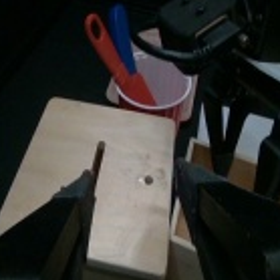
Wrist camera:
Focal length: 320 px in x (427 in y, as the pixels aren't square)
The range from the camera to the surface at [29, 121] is 46.6 cm.
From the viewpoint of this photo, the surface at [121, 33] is 37.9 cm away.
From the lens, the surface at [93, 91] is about 51.3 cm away.
